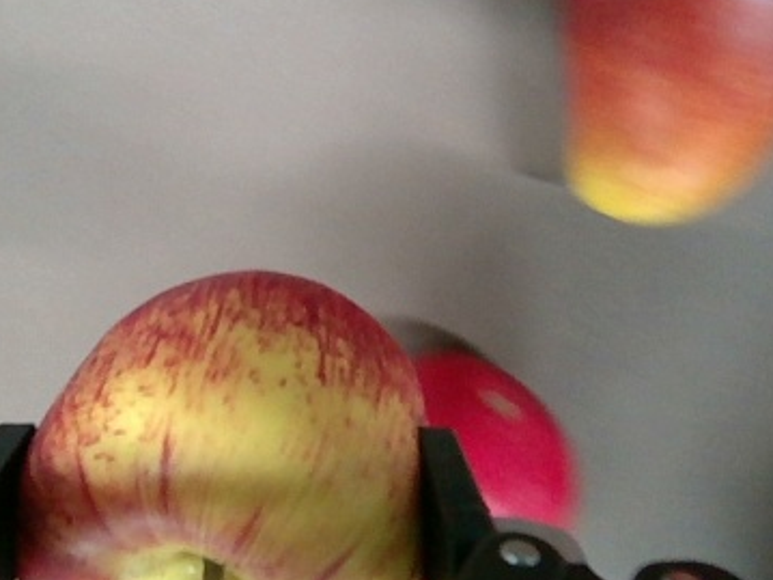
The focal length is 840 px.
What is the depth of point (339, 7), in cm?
28.2
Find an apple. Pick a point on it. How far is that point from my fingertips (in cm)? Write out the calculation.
Where the fingertips would meet: pixel (223, 487), depth ≈ 16.4 cm
Apple: pixel (218, 486), depth ≈ 12.0 cm
Forward = object depth - fingertip depth = 12.0 - 16.4 = -4.4 cm
Right of the fingertips ≈ 0.2 cm
Down from the fingertips ≈ -1.7 cm
Distance = √(forward² + right² + down²) = √((-4.4)² + 0.2² + (-1.7)²) = 4.7 cm
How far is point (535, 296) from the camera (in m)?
0.307
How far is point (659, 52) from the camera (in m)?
0.219
